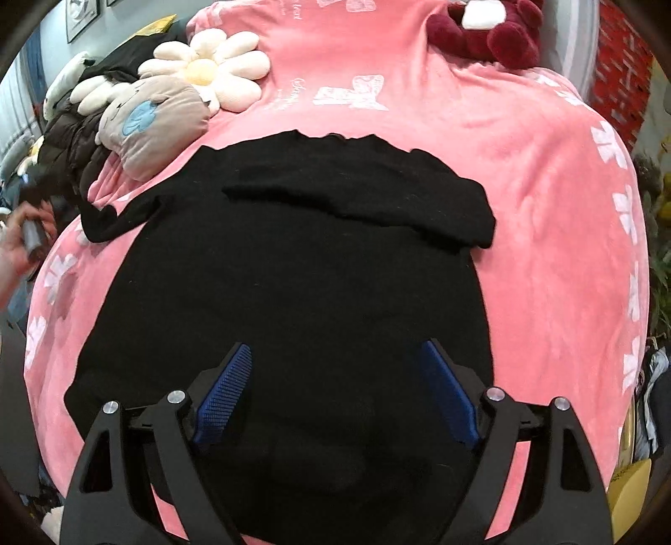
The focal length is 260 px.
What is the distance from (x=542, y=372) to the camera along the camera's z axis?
18.1cm

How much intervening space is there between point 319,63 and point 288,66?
117mm

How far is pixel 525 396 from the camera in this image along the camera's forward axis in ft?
0.538

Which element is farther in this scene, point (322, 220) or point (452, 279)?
point (322, 220)

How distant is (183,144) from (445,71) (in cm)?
80.9

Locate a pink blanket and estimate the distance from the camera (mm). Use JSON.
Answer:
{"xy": [545, 176], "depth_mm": 329}

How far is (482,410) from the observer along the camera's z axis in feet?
0.212

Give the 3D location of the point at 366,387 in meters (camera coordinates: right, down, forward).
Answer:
(0.021, 0.078, 0.161)

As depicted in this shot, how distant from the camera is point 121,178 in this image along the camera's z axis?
51.3cm

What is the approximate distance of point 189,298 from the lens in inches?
8.03

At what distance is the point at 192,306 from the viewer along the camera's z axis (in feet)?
0.653

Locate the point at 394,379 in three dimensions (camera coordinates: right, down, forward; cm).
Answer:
(4.1, 7.4, 16.4)

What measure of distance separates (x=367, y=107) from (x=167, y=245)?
602mm

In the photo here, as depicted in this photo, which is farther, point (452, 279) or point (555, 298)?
point (555, 298)

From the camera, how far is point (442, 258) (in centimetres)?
22.8

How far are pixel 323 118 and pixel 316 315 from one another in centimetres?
48.2

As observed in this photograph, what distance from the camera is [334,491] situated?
0.120 meters

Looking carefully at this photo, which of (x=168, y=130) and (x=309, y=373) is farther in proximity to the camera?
(x=168, y=130)
